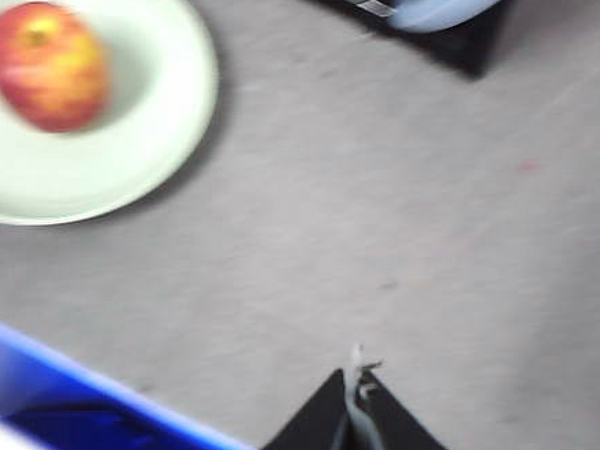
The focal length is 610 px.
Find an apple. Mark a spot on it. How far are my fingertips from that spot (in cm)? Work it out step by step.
Where the fingertips would meet: at (353, 385), depth ≈ 13.4 cm
Apple: at (44, 56), depth ≈ 35.9 cm
Forward = object depth - fingertip depth = 35.9 - 13.4 = 22.5 cm
Right of the fingertips ≈ -17.9 cm
Down from the fingertips ≈ -14.7 cm
Total distance = √(forward² + right² + down²) = √(22.5² + (-17.9)² + (-14.7)²) = 32.3 cm
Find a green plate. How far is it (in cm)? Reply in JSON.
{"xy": [2, 171], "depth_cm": 40.2}
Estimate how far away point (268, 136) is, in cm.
43.2
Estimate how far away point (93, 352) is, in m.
0.379
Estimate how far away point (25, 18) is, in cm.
36.8
